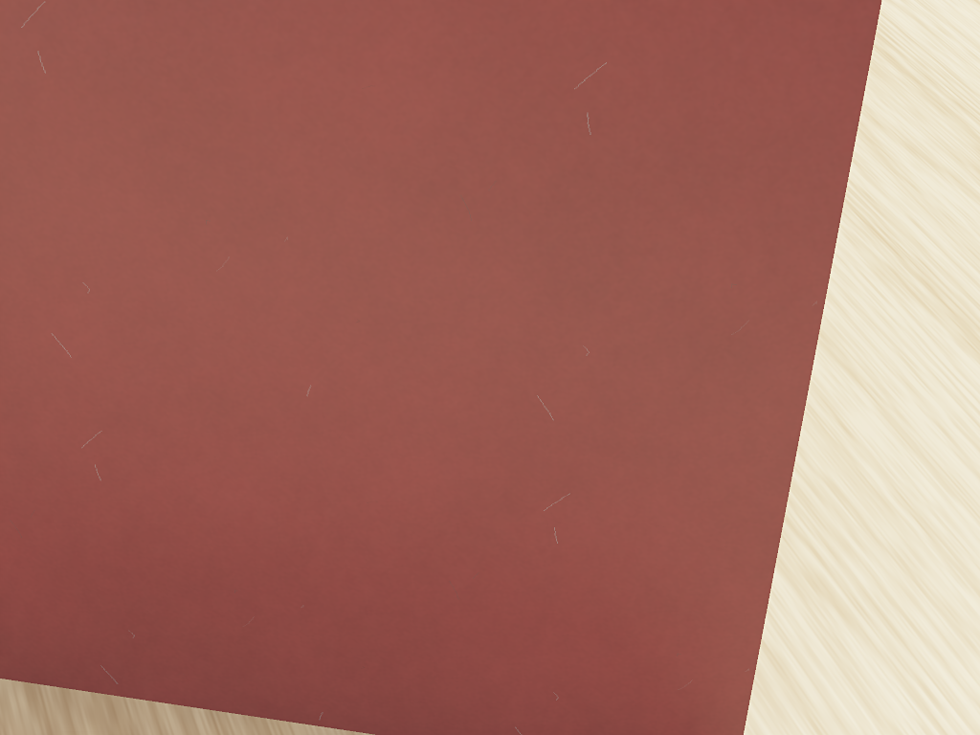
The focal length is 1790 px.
**Question:** Need depth of point (711, 474) from the camera.
[A] 21.9 in [B] 32.8 in [C] 9.8 in [D] 14.6 in
**Answer:** [C]

**Question:** camera distance: point (634, 602) less than point (402, 72)?
[A] No [B] Yes
**Answer:** [A]

**Question:** Quick sanity check: point (515, 332) more than 7 in out from the camera?
[A] No [B] Yes
**Answer:** [B]

**Question:** From where this photo was taken, how far away is point (697, 215)?
[A] 8.8 in [B] 18.0 in [C] 4.3 in
**Answer:** [A]

**Question:** Find the depth of point (705, 459).
[A] 9.7 in [B] 14.0 in
**Answer:** [A]

